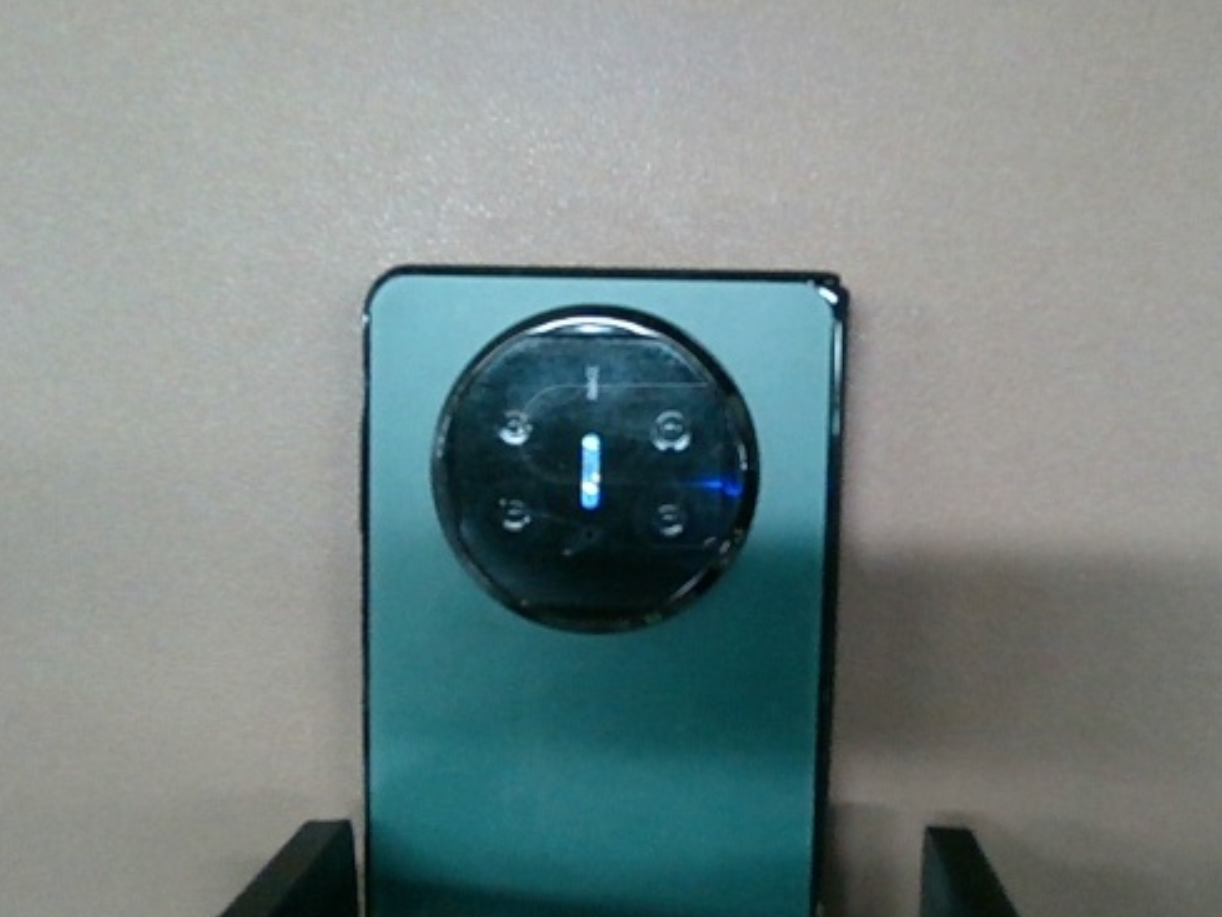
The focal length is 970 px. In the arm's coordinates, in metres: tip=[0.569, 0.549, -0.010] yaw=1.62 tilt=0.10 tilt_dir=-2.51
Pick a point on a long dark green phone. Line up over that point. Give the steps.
Long dark green phone: pixel (596, 718)
Where the gripper would land: (647, 850)
Error right in the image ≈ -0.006 m
Error up in the image ≈ 0.027 m
Image right, in the arm's axes = (cos(yaw), sin(yaw)) = (cos(1.62), sin(1.62)) = (-0.049, 0.999)
Image up, in the arm's axes = (-sin(yaw), cos(yaw)) = (-0.999, -0.049)
Move = error right × image right + error up × image up = -0.006 × (-0.049, 0.999) + 0.027 × (-0.999, -0.049) = (-0.027, -0.007) m
New position = tip + move = (0.569, 0.549) + (-0.027, -0.007) = (0.542, 0.542) m
Distance to move = √((-0.027)² + (-0.007)²) = 0.028 m
Lined up before moving (within 0.02 m)? 0.028 ≥ 0.02, so no
